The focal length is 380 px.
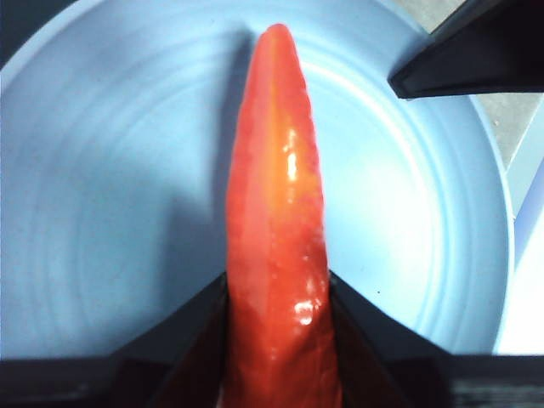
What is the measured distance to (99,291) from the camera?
5.32 inches

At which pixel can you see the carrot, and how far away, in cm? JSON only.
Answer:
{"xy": [279, 247], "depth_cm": 10.5}

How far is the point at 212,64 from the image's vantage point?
14.9cm

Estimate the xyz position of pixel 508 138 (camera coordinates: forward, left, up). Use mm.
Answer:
(282, -167, 48)

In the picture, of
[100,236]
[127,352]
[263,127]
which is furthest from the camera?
[100,236]

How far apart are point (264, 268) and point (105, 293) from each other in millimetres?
66

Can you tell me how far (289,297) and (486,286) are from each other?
12.7cm

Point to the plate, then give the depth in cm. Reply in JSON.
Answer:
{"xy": [110, 213], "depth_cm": 13.8}

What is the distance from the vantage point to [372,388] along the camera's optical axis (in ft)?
0.276

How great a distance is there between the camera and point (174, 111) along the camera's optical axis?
146 mm

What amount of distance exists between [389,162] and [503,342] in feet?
0.534

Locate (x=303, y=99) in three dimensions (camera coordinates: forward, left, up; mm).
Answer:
(116, -8, 32)

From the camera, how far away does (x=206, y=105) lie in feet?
0.499

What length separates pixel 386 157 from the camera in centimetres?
18.6

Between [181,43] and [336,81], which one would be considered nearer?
[181,43]

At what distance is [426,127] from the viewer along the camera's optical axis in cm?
18.4

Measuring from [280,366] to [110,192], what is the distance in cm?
8.4

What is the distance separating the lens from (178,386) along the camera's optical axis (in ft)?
0.256

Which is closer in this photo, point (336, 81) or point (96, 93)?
point (96, 93)
